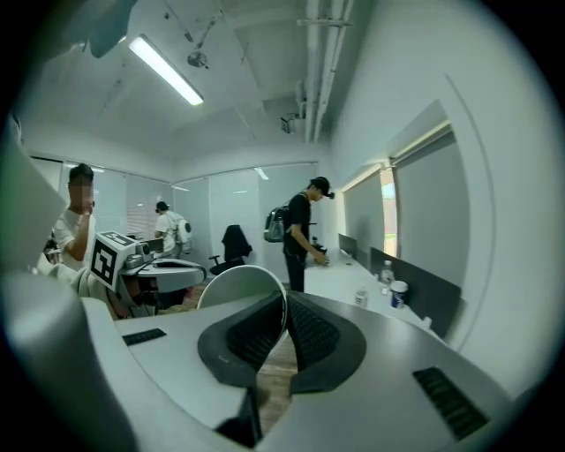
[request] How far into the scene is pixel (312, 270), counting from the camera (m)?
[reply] approx. 1.308 m
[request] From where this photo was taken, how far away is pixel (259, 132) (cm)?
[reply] approx. 247.9 cm
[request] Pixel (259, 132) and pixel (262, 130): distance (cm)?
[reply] approx. 9.5 cm
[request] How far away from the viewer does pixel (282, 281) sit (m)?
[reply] approx. 2.594 m
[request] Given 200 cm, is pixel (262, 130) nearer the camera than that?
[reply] no
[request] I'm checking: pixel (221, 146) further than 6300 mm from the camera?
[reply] no
